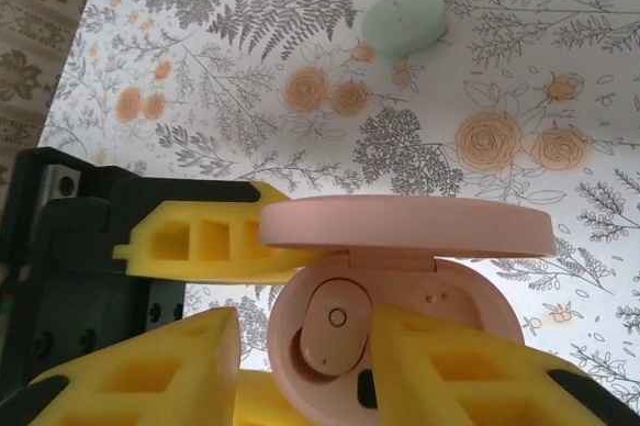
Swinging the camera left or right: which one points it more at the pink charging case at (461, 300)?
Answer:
right
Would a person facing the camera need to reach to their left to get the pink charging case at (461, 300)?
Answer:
yes
